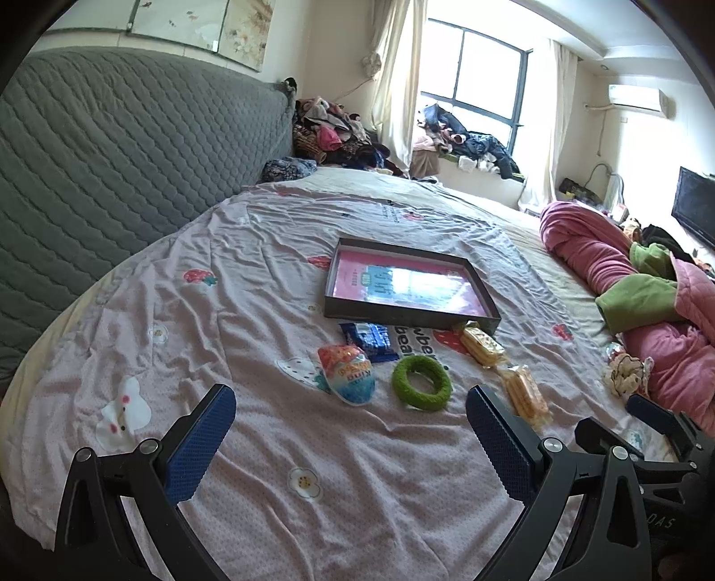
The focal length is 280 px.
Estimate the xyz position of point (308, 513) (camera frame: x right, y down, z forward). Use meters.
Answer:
(-0.039, 0.179, 0.188)

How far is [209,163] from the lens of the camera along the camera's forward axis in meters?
0.769

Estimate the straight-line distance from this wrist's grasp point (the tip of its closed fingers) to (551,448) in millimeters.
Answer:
94

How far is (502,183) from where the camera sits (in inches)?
100.41

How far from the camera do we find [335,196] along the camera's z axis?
3.082 ft

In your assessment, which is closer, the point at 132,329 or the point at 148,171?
the point at 132,329

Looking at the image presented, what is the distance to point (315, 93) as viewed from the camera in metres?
2.091

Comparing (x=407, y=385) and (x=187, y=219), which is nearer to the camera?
(x=407, y=385)

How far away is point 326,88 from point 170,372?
283.4 cm

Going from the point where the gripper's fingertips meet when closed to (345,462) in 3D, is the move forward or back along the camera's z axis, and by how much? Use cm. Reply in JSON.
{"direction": "forward", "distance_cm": 10.1}

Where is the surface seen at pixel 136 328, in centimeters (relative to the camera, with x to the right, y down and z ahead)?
(-31.5, 3.2, 31.1)

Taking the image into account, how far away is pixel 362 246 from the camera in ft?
1.983

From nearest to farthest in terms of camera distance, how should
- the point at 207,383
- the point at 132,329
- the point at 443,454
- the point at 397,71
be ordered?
the point at 443,454
the point at 207,383
the point at 132,329
the point at 397,71

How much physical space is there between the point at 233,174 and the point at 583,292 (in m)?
1.355

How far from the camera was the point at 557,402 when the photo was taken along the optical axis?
1.005ft

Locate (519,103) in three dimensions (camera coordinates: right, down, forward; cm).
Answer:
(217.4, -265.3, 238.1)

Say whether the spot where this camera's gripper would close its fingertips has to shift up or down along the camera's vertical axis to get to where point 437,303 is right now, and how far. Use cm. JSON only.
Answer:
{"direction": "up", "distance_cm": 4.1}

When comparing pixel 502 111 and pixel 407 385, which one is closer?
pixel 407 385

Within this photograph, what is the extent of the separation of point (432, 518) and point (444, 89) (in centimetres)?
387.8

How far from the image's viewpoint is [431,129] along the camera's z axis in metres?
2.411

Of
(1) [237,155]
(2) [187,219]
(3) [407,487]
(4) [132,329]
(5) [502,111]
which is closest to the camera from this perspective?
(3) [407,487]

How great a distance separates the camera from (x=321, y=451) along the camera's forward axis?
242mm

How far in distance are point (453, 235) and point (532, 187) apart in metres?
2.623

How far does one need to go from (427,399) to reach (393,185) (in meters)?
1.365

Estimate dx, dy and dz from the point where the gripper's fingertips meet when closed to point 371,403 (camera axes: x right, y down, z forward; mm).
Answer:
(21, 75, 167)

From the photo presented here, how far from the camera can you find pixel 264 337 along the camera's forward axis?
1.164 ft

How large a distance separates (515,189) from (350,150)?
6.760ft
